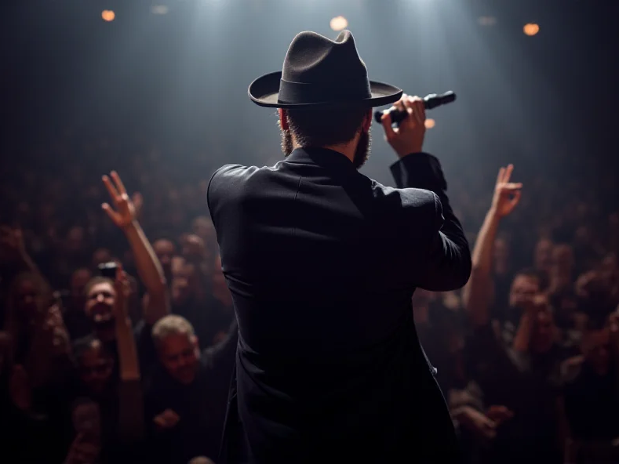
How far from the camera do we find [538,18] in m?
4.88

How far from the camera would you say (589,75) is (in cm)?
561

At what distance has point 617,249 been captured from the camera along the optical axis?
3.78 metres

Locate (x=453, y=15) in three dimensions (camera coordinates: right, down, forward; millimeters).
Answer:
(1473, -2226, 4903)

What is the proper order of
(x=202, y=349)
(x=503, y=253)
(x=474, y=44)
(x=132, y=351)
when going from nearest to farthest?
(x=132, y=351)
(x=202, y=349)
(x=503, y=253)
(x=474, y=44)

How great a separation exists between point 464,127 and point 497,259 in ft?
9.64

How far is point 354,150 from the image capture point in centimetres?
83

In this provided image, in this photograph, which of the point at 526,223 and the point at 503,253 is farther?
the point at 526,223

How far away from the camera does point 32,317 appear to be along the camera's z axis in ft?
8.26

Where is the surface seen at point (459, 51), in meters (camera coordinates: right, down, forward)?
(1.72, -2.08, 5.49)

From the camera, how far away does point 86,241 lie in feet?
12.1

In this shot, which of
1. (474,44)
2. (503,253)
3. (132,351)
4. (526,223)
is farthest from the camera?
(474,44)

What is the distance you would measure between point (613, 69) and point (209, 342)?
5.28 m

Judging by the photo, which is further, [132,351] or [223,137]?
[223,137]

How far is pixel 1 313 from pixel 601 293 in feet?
11.8

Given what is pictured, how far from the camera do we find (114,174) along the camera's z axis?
2.33m

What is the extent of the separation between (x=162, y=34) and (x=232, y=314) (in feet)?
12.0

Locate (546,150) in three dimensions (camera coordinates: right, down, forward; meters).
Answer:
(2.75, -0.94, 5.55)

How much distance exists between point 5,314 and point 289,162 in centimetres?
261

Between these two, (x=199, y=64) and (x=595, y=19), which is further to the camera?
(x=199, y=64)

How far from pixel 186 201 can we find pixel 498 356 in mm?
3108

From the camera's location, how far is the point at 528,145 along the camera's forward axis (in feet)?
18.6

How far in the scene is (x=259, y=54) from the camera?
5.72 m
